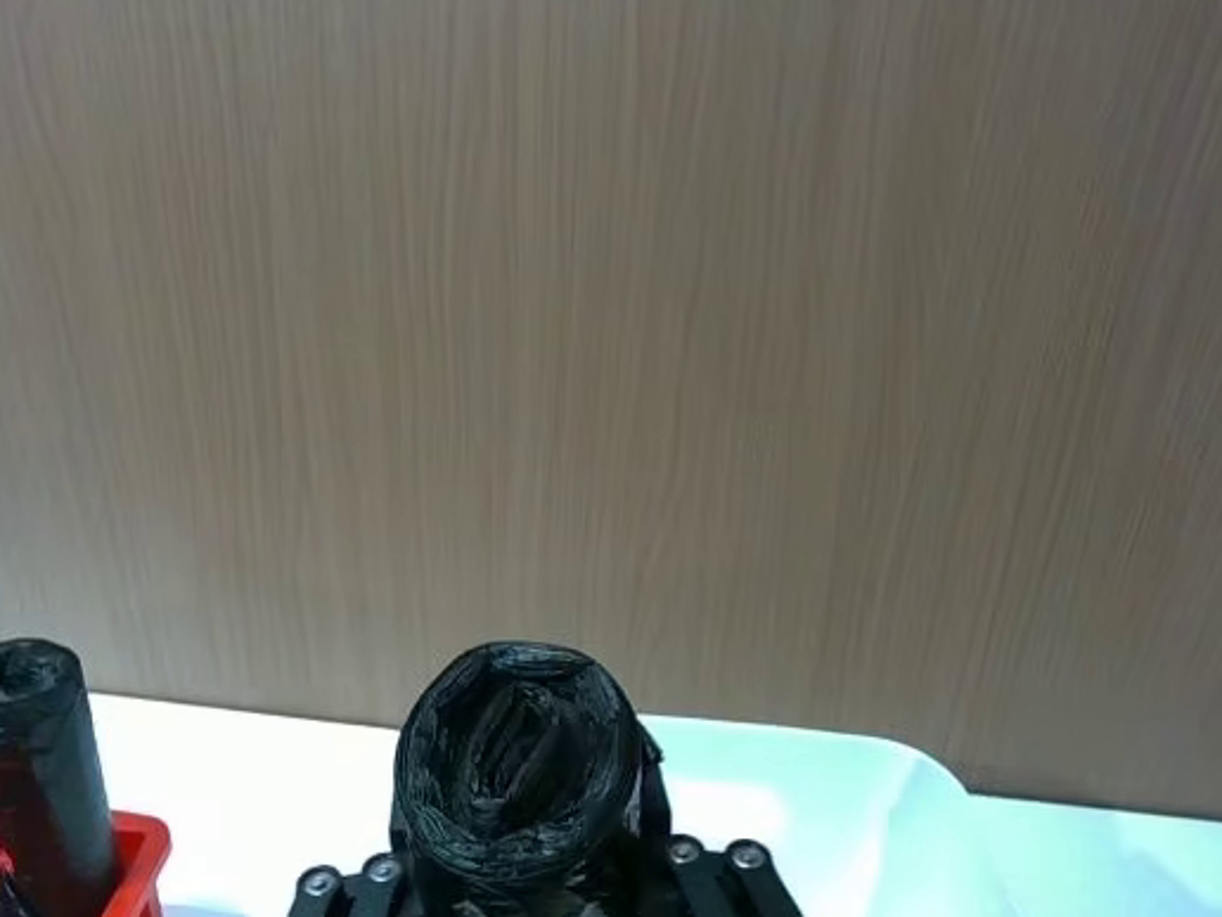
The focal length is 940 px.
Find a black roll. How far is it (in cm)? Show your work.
Pixel: (522, 757)
Endpoints: (399, 817), (638, 817)
Size in the image = 638 - 399 = 239 px
Physical size: about 3.4 cm
Depth = focal length * physical size / size in the image = 940 * 3.4 / 239 = 13.4 cm
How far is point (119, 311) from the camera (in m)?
0.464
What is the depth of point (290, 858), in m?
0.465
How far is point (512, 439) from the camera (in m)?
0.458
